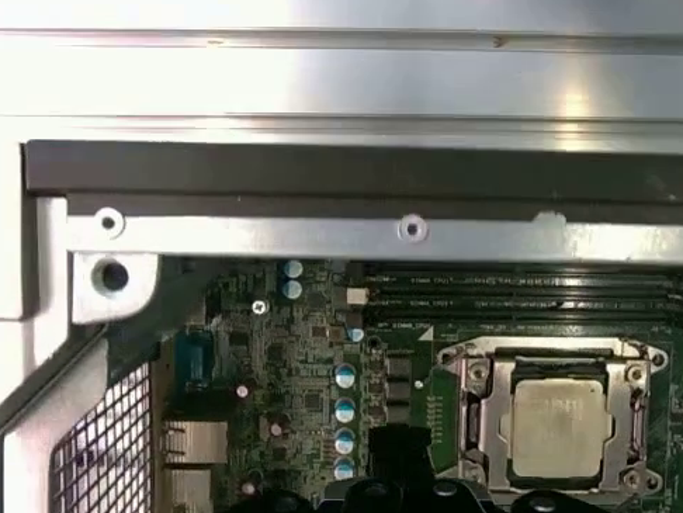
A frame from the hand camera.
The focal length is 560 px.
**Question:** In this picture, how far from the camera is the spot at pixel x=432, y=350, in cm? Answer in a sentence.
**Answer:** In camera coordinates, the spot at pixel x=432, y=350 has a depth of 24.4 cm.

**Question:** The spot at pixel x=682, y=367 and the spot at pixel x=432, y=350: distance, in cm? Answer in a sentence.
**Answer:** In the real scene, the spot at pixel x=682, y=367 and the spot at pixel x=432, y=350 are separated by 11.3 cm, point to point.

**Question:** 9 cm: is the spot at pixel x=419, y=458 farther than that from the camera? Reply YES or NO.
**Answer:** YES.

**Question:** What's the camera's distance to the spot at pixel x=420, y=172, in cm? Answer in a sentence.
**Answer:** The distance from the camera to the spot at pixel x=420, y=172 is 9.0 cm.

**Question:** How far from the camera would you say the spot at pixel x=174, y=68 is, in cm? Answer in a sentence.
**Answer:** Along the camera's viewing axis, the spot at pixel x=174, y=68 is 26.0 cm out.

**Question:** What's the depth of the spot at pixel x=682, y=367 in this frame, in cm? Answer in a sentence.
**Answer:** The camera is separated from the spot at pixel x=682, y=367 by 24.4 cm.

